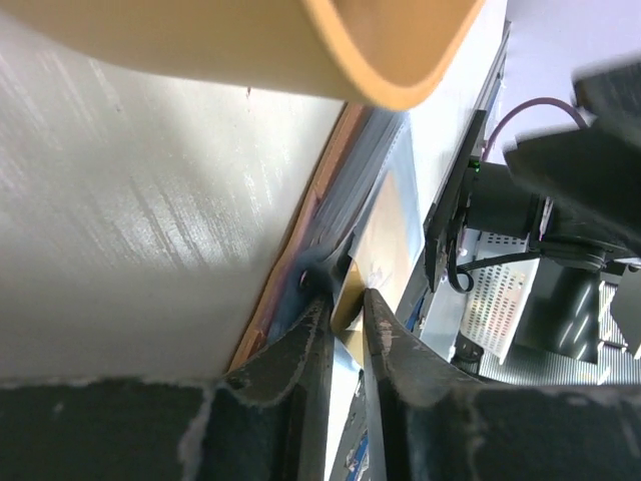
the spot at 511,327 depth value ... 827 mm
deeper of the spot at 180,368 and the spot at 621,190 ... the spot at 621,190
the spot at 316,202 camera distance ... 131 mm
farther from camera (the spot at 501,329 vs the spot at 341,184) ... the spot at 501,329
